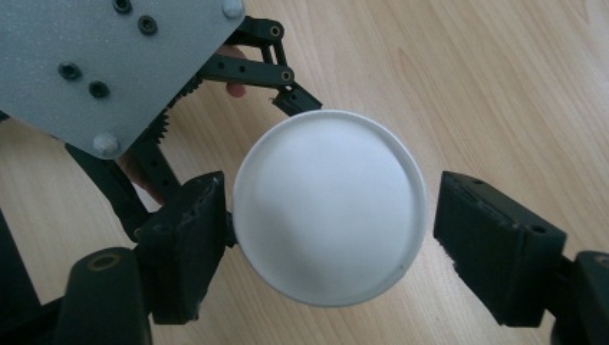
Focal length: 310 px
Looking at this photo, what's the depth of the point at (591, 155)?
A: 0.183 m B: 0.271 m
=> B: 0.271 m
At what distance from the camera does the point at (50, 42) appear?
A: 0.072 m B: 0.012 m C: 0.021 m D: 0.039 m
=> A: 0.072 m
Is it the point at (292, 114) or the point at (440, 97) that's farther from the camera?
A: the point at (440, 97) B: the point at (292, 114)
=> A: the point at (440, 97)
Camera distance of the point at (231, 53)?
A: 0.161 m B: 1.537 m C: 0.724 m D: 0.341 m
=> A: 0.161 m
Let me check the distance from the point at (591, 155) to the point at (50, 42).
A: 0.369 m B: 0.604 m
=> A: 0.369 m
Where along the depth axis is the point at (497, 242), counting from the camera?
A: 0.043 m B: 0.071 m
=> B: 0.071 m
